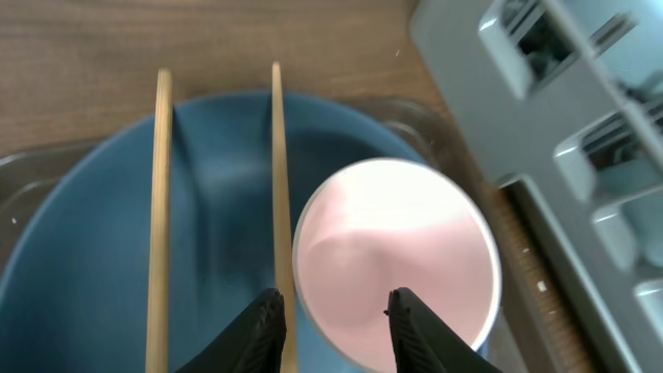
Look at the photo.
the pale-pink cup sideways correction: right by 2.5 cm
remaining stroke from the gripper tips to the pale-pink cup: 4.6 cm
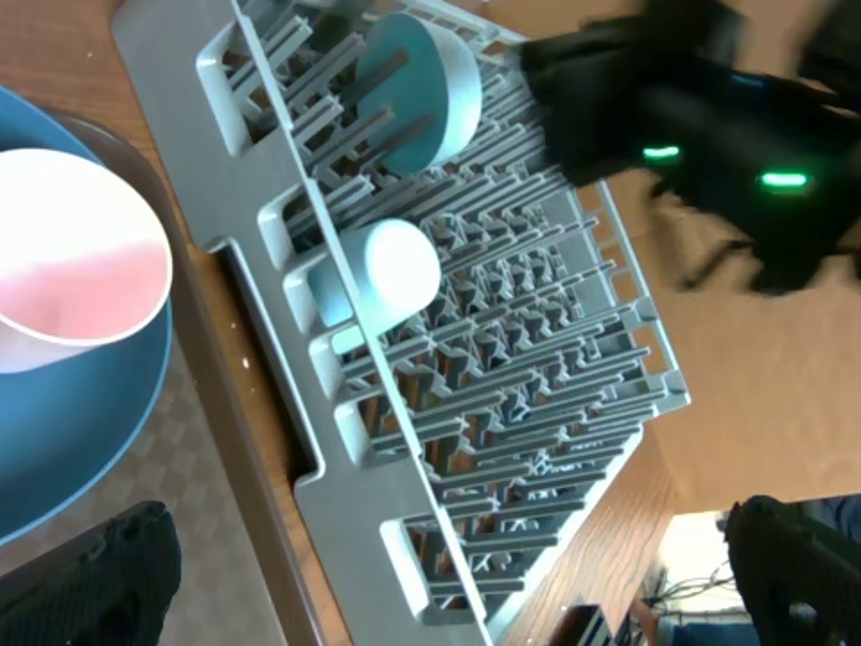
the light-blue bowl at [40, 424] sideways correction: left by 18.0 cm
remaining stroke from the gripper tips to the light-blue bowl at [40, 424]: 13.8 cm
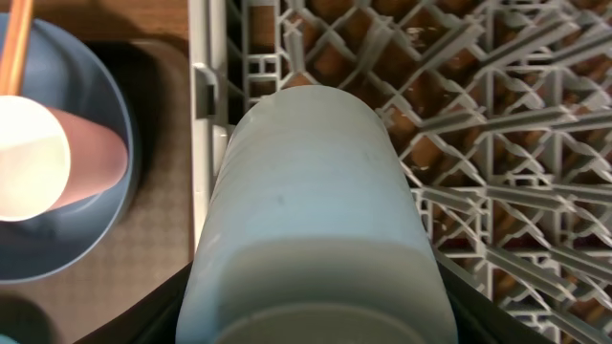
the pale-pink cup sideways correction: left by 14.9 cm
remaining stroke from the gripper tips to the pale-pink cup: 10.4 cm
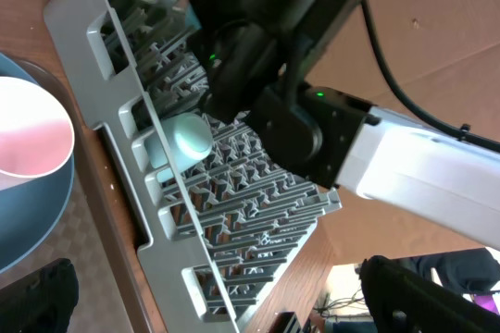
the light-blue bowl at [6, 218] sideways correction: left by 18.0 cm
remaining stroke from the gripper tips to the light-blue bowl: 13.8 cm
